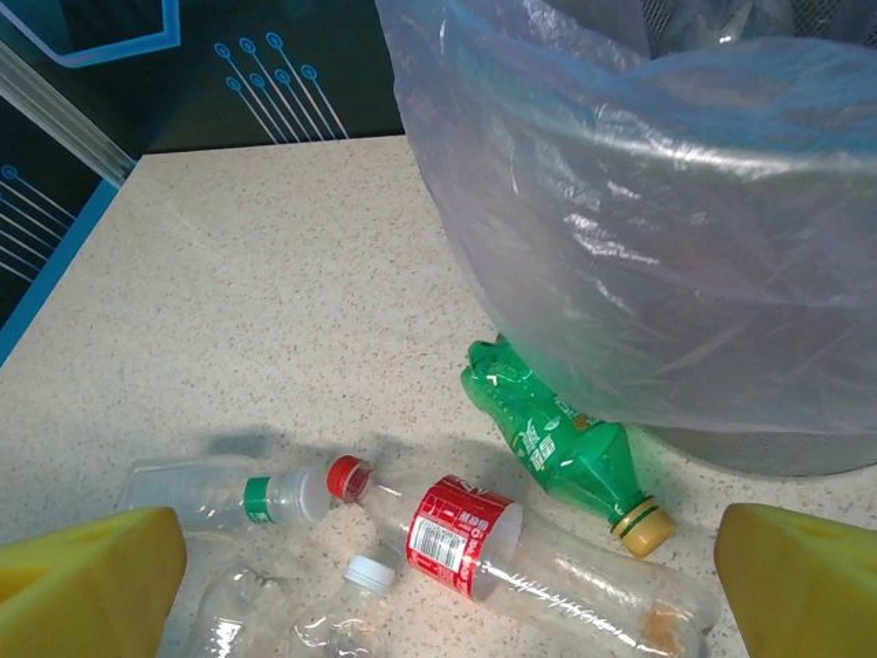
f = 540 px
If this shot were displayed unmirrored, unlike a selfie preview, is the white bottle at x=217, y=492 on the right or left of the green bottle at x=577, y=455?
Left.
From the viewpoint of someone looking out from the camera, is the green bottle at x=577, y=455 on their right or left?
Right.
After a top-bottom mirror of this image, would the white bottle at x=217, y=492 sit in the right or left half?
Left.
